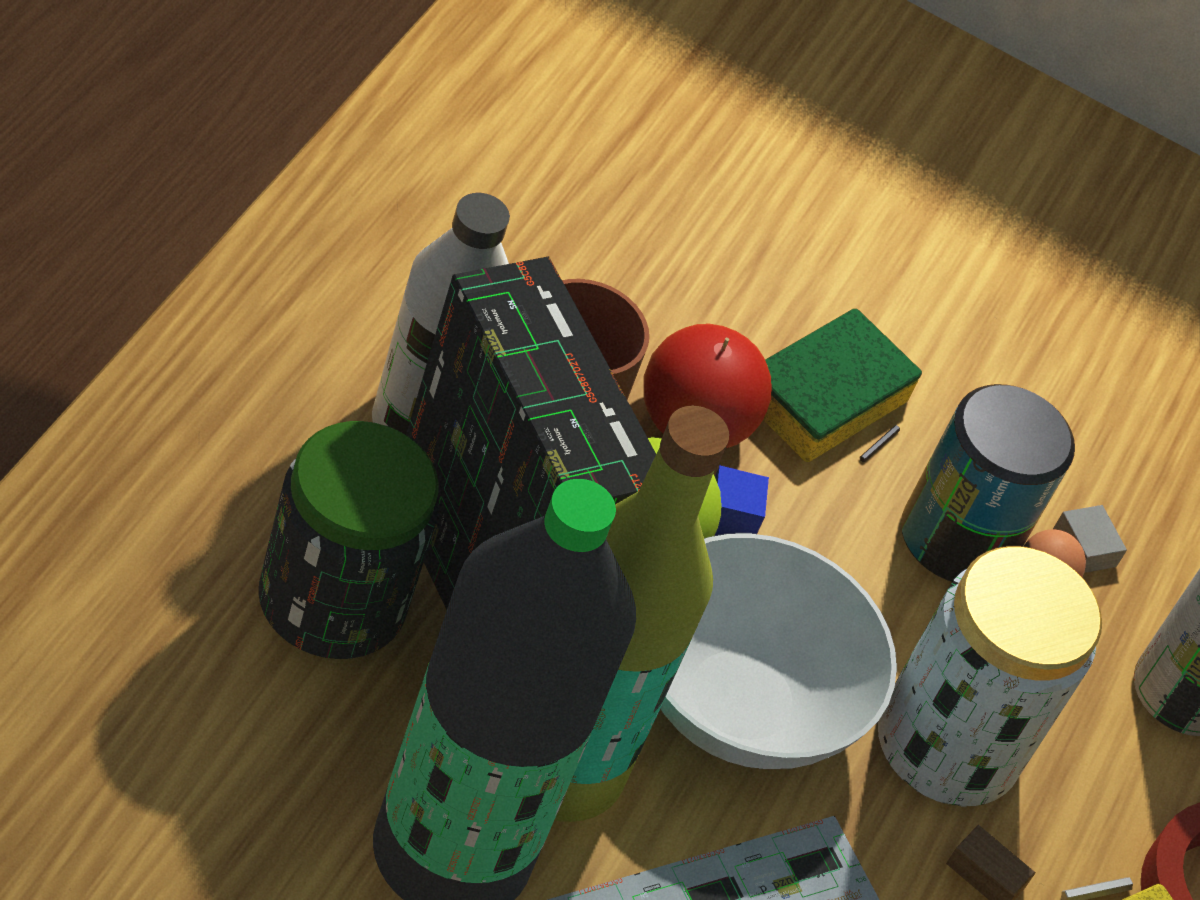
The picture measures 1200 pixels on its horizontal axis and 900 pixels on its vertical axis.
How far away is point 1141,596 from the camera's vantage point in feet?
5.848

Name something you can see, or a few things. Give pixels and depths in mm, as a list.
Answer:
- block [1093,536]: 1778 mm

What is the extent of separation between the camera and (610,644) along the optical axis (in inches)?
53.71

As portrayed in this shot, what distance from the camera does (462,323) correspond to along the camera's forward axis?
155.0cm

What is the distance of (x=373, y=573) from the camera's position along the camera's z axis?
154.8cm

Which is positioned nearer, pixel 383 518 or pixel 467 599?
pixel 467 599

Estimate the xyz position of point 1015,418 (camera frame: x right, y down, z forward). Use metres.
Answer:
(0.243, -0.018, 1.697)

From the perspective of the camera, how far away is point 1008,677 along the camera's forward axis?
5.099 feet

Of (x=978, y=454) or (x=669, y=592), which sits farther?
(x=978, y=454)

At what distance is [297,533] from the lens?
60.76 inches

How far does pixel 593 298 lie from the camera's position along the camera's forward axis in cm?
174.0

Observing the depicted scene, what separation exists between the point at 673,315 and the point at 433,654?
1.549ft

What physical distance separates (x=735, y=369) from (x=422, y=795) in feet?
1.254

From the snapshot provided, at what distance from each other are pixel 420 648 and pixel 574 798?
0.440 ft

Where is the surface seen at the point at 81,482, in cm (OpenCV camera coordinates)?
(-29.5, 1.9, 165.0)

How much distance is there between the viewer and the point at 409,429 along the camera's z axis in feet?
5.409

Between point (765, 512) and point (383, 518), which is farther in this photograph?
point (765, 512)

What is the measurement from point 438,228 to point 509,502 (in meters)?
0.342
